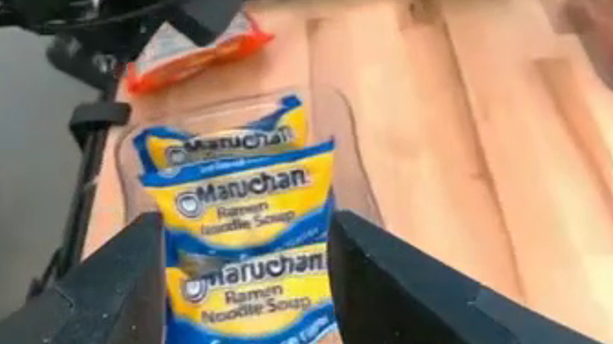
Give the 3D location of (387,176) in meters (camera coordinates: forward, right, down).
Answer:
(0.514, 0.063, 0.003)

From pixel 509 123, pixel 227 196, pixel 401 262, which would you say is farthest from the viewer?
pixel 509 123

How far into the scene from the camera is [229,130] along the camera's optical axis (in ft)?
1.36

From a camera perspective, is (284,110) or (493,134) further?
(493,134)

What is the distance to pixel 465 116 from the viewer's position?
1.805ft

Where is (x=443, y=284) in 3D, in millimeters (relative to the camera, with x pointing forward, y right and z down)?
(81, 17, 14)

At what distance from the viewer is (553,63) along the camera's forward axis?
584 millimetres

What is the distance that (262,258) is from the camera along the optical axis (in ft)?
1.26

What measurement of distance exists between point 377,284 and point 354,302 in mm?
10

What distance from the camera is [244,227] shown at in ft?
1.32

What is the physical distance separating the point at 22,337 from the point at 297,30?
23.51 inches

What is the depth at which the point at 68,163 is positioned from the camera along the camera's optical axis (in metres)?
1.63

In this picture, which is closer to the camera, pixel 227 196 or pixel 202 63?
pixel 227 196

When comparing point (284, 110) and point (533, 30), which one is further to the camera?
point (533, 30)

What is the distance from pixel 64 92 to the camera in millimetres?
1794

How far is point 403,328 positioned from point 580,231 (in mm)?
441

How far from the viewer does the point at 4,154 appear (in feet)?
5.42

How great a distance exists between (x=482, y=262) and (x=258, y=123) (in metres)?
0.19

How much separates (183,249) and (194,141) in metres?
0.07

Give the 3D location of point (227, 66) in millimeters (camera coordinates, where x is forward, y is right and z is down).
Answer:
(602, -82, -109)

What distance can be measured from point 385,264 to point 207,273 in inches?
12.06

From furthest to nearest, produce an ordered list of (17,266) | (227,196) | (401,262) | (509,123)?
(17,266)
(509,123)
(227,196)
(401,262)

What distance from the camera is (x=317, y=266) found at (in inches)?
15.38
